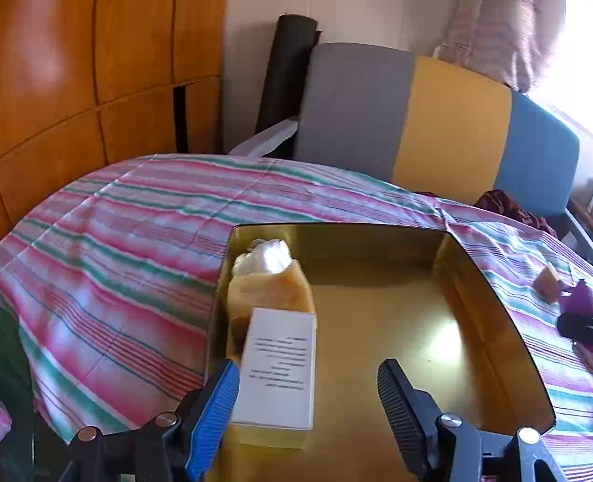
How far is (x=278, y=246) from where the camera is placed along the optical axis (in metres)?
0.308

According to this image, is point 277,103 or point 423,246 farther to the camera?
point 277,103

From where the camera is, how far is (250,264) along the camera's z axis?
29.0cm

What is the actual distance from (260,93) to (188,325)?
127.8 cm

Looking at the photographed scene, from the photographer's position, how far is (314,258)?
1.142 ft

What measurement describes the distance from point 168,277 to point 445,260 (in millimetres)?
348

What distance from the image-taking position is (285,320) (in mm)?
208

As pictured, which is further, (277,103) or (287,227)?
(277,103)

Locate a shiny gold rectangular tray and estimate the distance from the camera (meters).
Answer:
[491, 316], 0.242 meters

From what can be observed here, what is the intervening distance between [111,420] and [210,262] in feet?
0.707

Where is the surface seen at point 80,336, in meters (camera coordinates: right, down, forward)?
(-0.237, 0.090, 0.231)

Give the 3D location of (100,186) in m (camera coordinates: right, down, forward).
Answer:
(-0.437, -0.140, 0.526)

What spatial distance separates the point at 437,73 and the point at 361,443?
42.19 inches

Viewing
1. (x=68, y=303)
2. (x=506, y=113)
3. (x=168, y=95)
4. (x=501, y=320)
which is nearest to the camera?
(x=501, y=320)

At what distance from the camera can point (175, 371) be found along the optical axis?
0.712ft

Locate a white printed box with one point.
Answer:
[280,372]

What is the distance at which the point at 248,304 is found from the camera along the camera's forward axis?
231mm

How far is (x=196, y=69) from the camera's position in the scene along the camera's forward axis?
1.028 m

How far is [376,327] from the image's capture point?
270 millimetres
